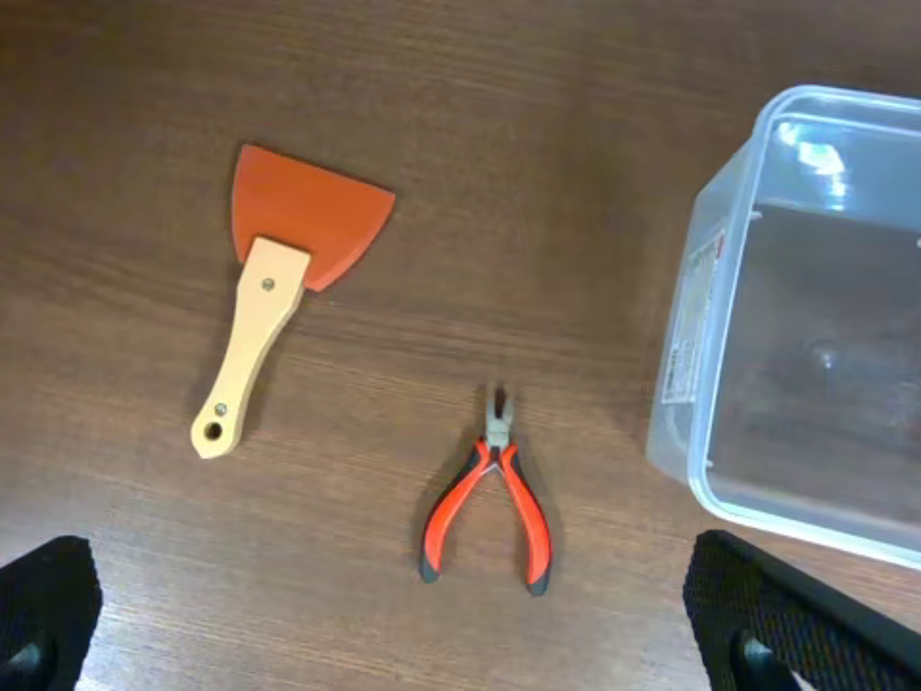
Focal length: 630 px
1. Would the wooden handle have to move rightward in the picture to reach its centre?
yes
2. To shove the wooden handle toward the middle of the image, which side of it do you press on, right or left?
left
